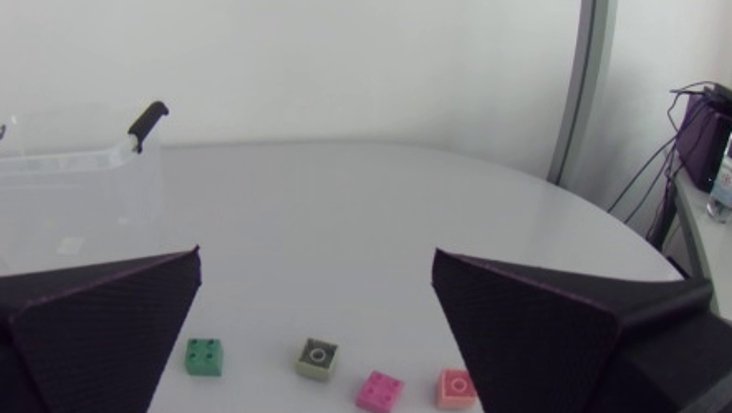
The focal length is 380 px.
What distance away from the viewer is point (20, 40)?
1.596 ft

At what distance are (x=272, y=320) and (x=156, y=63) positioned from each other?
554 millimetres

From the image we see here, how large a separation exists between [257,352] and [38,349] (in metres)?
0.326

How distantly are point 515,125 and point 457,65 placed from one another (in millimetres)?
229

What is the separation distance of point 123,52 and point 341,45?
440 millimetres

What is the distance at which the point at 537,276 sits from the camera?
0.226 feet

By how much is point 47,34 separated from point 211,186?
1.665 feet

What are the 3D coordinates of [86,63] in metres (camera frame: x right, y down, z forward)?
(-0.560, -0.277, 0.566)

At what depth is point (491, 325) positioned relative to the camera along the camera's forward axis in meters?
0.078

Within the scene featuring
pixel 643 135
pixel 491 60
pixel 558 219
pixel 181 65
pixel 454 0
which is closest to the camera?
pixel 558 219

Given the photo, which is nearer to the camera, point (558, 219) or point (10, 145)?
point (10, 145)

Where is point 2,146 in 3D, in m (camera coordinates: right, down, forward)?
(-0.507, -0.066, 0.340)

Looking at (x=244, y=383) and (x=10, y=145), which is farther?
(x=10, y=145)

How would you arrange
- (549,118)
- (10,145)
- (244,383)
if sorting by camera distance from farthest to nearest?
(549,118) > (10,145) > (244,383)

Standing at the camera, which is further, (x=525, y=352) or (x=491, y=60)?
(x=491, y=60)

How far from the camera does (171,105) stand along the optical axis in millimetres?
663

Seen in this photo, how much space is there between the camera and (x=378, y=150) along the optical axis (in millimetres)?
749

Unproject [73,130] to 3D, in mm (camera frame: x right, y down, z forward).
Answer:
(-393, -94, 390)

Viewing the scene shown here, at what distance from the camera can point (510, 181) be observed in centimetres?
66.7

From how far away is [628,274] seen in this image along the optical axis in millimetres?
448

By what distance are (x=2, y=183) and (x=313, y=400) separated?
36.4 centimetres

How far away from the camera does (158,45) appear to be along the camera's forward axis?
593 mm

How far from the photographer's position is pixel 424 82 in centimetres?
75.6
